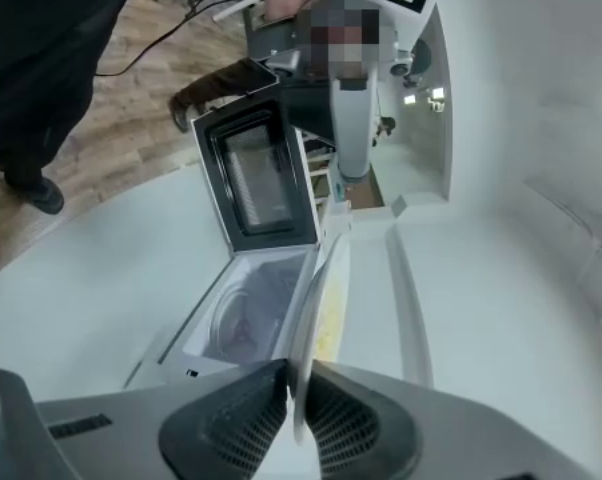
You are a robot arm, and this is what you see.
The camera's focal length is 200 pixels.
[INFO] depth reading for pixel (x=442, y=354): 0.94 m
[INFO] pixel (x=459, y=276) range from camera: 1.38 m
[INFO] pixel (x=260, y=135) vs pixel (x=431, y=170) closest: Pixel (x=260, y=135)
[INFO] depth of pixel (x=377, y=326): 1.38 m
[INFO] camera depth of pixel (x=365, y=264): 2.01 m
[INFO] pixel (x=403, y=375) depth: 1.01 m
